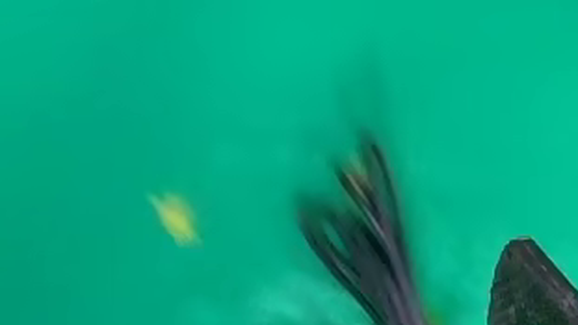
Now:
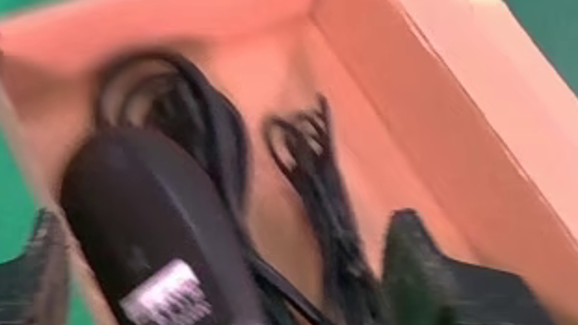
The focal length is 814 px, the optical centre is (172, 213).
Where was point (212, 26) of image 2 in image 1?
out of view
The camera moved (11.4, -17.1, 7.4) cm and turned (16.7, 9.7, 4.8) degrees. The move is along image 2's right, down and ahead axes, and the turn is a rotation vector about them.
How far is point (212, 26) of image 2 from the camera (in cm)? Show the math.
Same point in image 1: out of view, so can't triangulate
Estimated depth ~ 39.0 cm
